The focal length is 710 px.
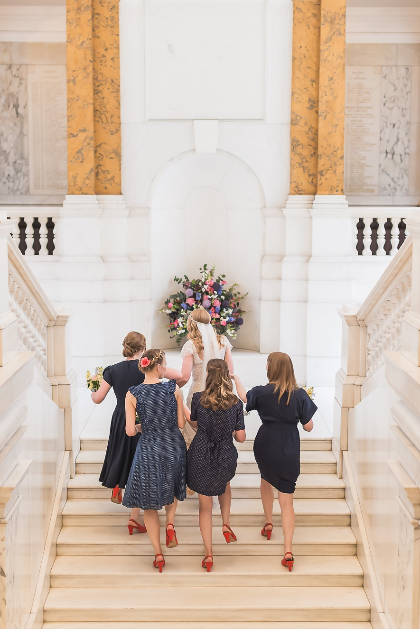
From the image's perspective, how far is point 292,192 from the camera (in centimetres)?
887

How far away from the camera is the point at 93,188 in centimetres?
879

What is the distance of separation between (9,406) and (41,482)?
1.33 meters

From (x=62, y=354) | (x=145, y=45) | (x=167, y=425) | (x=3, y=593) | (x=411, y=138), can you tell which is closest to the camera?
(x=3, y=593)

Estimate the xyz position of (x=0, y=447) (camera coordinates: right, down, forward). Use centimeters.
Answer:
(-111, 70, 374)

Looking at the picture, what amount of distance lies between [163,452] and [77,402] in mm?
1818

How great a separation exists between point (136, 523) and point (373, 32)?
27.0 ft

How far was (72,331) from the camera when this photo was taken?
880cm

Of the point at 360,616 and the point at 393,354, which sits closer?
the point at 393,354

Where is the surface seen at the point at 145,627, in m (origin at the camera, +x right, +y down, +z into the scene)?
(-0.45, 2.20, 5.00)

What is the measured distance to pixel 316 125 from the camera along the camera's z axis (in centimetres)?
873

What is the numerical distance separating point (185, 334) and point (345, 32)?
462 centimetres

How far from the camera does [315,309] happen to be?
8783 millimetres

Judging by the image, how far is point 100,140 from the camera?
8797mm

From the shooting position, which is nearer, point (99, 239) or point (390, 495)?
point (390, 495)

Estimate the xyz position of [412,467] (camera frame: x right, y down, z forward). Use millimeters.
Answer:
(1109, 840, 3884)

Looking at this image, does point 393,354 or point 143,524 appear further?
point 143,524

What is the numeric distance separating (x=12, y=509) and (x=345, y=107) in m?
8.48

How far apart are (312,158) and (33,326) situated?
4.61 metres

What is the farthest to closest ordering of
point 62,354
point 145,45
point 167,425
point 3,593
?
point 145,45
point 62,354
point 167,425
point 3,593

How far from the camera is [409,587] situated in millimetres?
3982

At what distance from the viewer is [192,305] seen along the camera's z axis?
933 cm

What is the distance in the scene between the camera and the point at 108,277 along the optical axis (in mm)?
8933
